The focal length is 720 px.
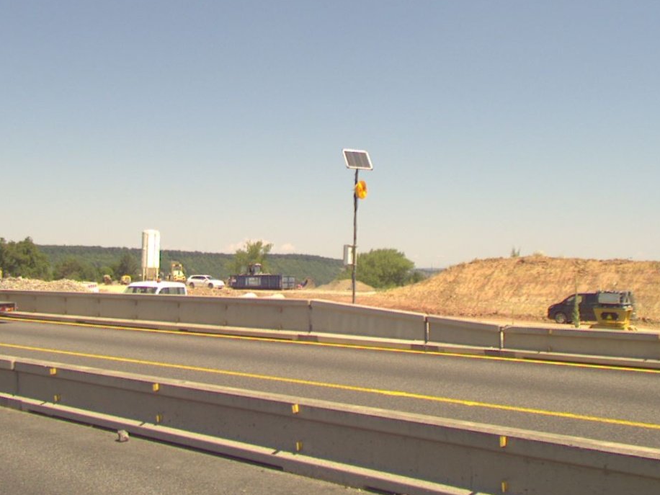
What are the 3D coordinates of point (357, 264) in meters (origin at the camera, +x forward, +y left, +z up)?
(14.27, -0.52, -0.32)

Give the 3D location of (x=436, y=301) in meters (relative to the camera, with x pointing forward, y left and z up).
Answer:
(59.03, -8.41, -4.24)

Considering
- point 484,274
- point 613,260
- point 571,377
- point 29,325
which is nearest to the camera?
point 571,377

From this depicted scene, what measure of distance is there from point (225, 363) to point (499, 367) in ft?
13.0

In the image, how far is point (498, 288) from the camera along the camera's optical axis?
5838 cm

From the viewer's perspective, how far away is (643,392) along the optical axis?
8.41 metres

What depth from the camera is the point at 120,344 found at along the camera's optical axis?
13.5 metres

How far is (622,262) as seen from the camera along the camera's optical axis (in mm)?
56027

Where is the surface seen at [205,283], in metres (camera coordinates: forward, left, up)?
(76.97, 13.51, -3.79)

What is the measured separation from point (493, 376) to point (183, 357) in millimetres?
4877

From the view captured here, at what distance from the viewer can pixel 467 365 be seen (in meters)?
10.6

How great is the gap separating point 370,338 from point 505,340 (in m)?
2.40

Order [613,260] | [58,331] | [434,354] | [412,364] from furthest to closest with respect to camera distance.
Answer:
[613,260] → [58,331] → [434,354] → [412,364]

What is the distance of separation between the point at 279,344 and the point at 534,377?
5.24 m

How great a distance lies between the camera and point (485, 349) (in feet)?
38.5

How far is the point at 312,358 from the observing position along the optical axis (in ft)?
37.0

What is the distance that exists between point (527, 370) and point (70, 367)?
21.7ft

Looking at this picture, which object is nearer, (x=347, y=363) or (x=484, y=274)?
(x=347, y=363)

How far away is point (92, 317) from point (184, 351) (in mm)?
6723

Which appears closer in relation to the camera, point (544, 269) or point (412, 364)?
point (412, 364)

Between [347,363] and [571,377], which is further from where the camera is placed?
[347,363]

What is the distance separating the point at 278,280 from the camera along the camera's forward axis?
7227 centimetres

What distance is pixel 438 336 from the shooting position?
12.2m
